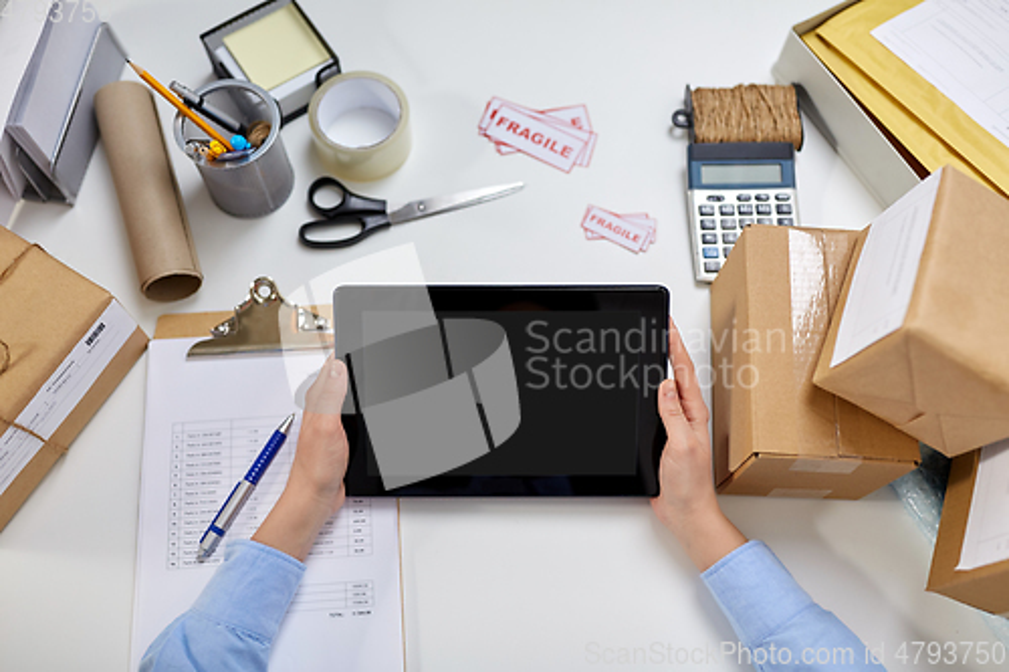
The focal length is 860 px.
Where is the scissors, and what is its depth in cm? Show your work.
Location: (378, 210)
Opposite edges: (299, 229), (521, 186)
Size in the image = √((521 − 299)² + (229 − 186)²) = 226 px
True size ≈ 19.9 cm
Depth = focal length × true size ÷ size in the image = 860 × 19.9 ÷ 226 = 75.7 cm
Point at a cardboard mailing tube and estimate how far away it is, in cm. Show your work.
Location: (148, 192)
Opposite edges: (118, 81), (176, 299)
Size in the image = √((176 − 118)² + (299 − 81)²) = 226 px
True size ≈ 19.0 cm
Depth = focal length × true size ÷ size in the image = 860 × 19.0 ÷ 226 = 72.3 cm
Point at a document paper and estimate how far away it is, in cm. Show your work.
Location: (886, 271)
Opposite edges: (834, 366), (937, 170)
Size in the image = √((937 − 834)² + (366 − 170)²) = 221 px
True size ≈ 14.7 cm
Depth = focal length × true size ÷ size in the image = 860 × 14.7 ÷ 221 = 57.2 cm
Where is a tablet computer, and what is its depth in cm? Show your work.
Location: (503, 390)
Opposite edges: (350, 386), (656, 394)
Size in the image = √((656 − 350)² + (394 − 386)²) = 306 px
True size ≈ 24.2 cm
Depth = focal length × true size ÷ size in the image = 860 × 24.2 ÷ 306 = 68.0 cm
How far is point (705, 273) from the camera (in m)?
0.743
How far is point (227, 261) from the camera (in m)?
0.753
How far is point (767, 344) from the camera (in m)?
0.630
